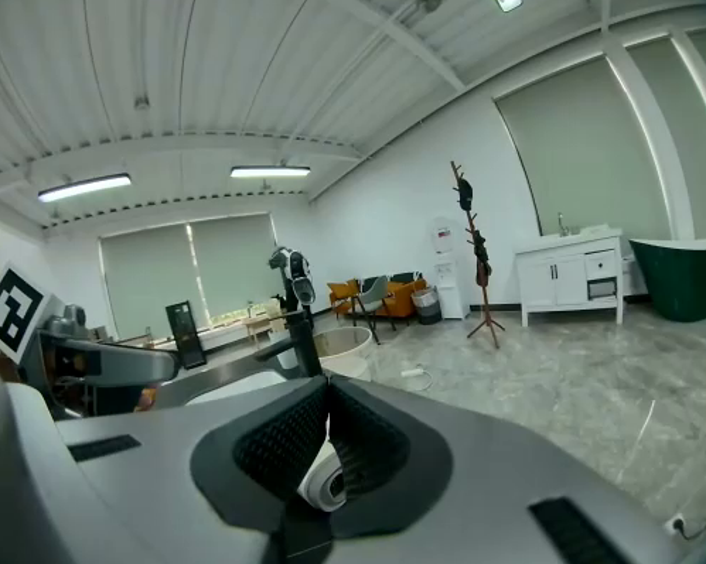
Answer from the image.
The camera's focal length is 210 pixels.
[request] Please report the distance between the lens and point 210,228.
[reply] 11.5 ft
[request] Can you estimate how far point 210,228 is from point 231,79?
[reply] 9.6 ft
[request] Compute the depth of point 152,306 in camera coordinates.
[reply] 9.3 ft
